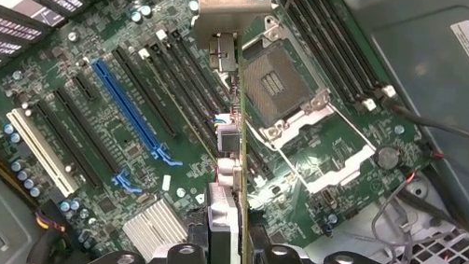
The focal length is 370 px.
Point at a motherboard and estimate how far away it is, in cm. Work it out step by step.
Location: (108, 111)
Opposite edges: (66, 216), (345, 7)
Size in the image = √((345 − 66)² + (216 − 7)²) = 349 px
True size ≈ 30.4 cm
Distance from the camera = focal length × true size ÷ size in the image = 370 × 30.4 ÷ 349 = 32.2 cm
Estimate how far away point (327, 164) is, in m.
0.330
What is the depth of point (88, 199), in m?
0.324
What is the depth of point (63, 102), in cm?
31.1
